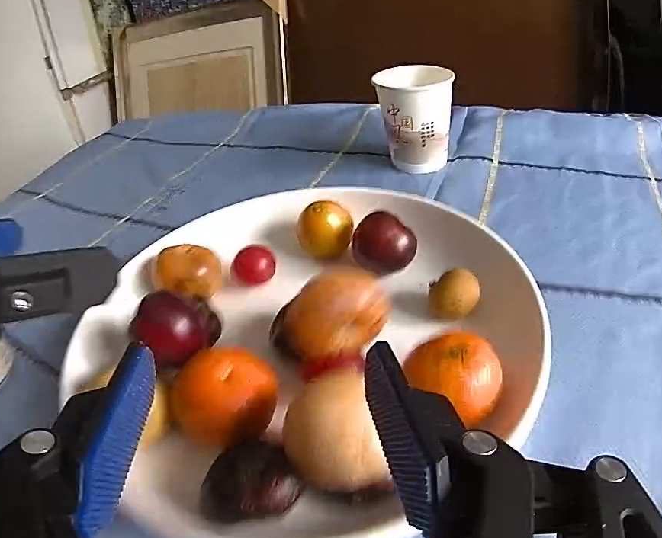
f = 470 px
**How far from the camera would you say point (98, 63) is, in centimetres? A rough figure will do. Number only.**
138

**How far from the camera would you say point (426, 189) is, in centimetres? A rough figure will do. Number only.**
39

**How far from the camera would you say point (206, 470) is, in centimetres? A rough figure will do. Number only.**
20

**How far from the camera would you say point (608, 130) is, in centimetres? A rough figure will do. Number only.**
41

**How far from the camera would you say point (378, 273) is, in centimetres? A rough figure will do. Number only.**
30

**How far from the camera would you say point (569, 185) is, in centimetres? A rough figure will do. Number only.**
37

